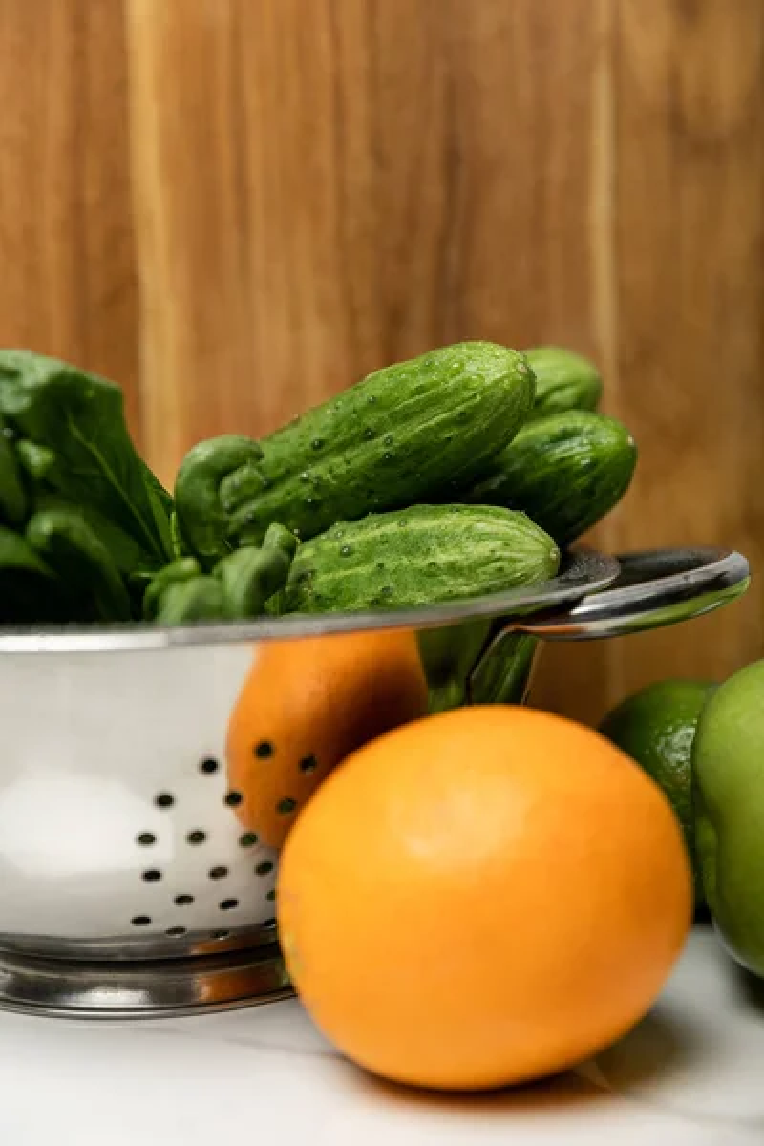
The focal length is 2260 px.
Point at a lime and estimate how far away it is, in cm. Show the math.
Pixel: (663, 743)
Edge pixels: (652, 684), (700, 904)
Size in the image = √((700 − 652)² + (904 − 684)²) = 225 px
Real size ≈ 5.8 cm
Depth = focal length × real size ÷ size in the image = 2260 × 5.8 ÷ 225 = 58.3 cm
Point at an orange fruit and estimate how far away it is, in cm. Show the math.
Pixel: (484, 900)
Edge pixels: (289, 961), (679, 831)
Size in the image = √((679 − 289)² + (961 − 831)²) = 411 px
Real size ≈ 8.3 cm
Depth = focal length × real size ÷ size in the image = 2260 × 8.3 ÷ 411 = 45.6 cm
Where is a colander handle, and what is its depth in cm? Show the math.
Pixel: (646, 594)
Edge pixels: (493, 642), (747, 564)
Size in the image = √((747 − 493)² + (642 − 564)²) = 266 px
Real size ≈ 6.1 cm
Depth = focal length × real size ÷ size in the image = 2260 × 6.1 ÷ 266 = 51.8 cm
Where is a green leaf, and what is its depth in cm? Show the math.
Pixel: (207, 493)
Edge pixels: (197, 556), (224, 434)
Size in the image = √((224 − 197)² + (556 − 434)²) = 125 px
Real size ≈ 3.0 cm
Depth = focal length × real size ÷ size in the image = 2260 × 3.0 ÷ 125 = 54.2 cm
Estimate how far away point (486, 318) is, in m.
0.70
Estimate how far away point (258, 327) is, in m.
0.70
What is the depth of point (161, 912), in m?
0.50
